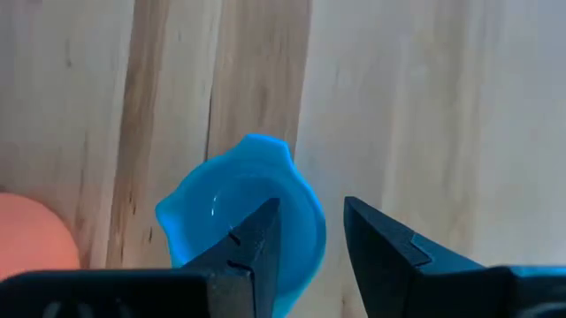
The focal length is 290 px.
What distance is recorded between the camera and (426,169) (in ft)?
0.448

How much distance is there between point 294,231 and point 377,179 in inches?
2.02

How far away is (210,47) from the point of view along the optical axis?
141 millimetres

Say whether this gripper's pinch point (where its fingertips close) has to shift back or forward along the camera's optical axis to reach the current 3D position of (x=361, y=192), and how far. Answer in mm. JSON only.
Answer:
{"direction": "forward", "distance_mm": 29}

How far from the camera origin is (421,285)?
0.184 feet

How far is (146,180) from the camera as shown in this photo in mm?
143

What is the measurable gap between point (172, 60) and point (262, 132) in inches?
2.29

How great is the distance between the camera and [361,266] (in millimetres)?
87

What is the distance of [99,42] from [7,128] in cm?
6.6

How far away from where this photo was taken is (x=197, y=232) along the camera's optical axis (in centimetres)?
12.0

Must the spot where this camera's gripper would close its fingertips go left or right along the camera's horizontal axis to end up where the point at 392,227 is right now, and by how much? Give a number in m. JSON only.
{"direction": "right", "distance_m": 0.018}

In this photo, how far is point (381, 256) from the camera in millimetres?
73

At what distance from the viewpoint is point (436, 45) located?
0.446ft

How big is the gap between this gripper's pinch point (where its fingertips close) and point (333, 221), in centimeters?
3.4

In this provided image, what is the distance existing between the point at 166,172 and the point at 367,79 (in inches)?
4.28

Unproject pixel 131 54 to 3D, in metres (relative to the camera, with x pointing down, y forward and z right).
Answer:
(-0.053, 0.143, -0.079)

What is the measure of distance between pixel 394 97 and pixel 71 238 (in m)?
0.176

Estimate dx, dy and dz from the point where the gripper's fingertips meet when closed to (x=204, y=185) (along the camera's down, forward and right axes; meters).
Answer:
(-0.008, 0.007, -0.045)

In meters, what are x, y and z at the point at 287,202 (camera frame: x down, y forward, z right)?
(0.017, 0.113, 0.000)

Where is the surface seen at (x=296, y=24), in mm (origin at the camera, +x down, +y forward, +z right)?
(-66, 139, 4)

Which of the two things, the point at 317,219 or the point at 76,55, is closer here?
the point at 317,219

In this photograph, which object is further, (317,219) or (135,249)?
(135,249)

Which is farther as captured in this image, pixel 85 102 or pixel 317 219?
pixel 85 102

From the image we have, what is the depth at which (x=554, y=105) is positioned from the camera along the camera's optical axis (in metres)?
0.134
